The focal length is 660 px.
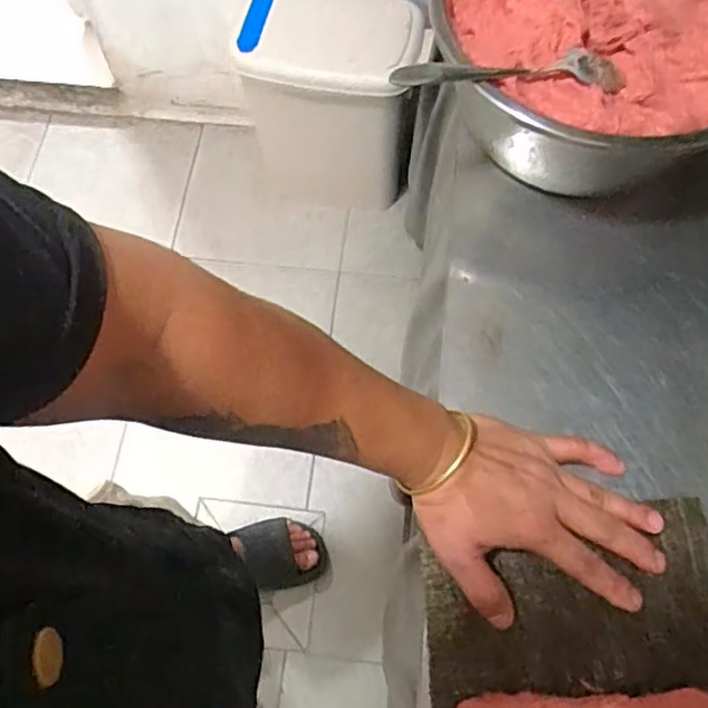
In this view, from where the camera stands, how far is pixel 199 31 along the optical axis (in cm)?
153.6

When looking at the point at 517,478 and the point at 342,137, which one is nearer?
the point at 517,478

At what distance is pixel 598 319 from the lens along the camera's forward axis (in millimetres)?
551

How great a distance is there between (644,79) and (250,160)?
1293 millimetres

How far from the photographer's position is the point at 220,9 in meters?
1.515

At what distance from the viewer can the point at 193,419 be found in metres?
0.338

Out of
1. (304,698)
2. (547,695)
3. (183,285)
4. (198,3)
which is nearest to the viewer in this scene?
(183,285)

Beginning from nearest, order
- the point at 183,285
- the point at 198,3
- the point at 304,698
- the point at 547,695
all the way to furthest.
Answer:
the point at 183,285, the point at 547,695, the point at 304,698, the point at 198,3

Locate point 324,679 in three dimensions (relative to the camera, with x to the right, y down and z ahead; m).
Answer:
(-0.052, 0.576, 1.170)

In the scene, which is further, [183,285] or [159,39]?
[159,39]

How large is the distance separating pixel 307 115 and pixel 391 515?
0.951 m

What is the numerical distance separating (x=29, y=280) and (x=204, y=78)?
1495 millimetres

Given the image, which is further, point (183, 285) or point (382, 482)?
point (382, 482)

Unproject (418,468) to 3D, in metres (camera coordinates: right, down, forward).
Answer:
(0.043, 0.076, 0.440)

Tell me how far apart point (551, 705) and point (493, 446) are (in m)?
0.167

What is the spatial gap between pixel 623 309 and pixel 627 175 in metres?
0.109

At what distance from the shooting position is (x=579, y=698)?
0.425 meters

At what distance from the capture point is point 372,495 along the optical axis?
50.14 inches

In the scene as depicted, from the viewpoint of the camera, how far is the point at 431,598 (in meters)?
0.460

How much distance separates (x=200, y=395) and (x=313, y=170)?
1.420 m

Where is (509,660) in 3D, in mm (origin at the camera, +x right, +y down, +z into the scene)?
(104, 204, 440)

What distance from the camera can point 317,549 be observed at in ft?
4.036

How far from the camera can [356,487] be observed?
127.9cm
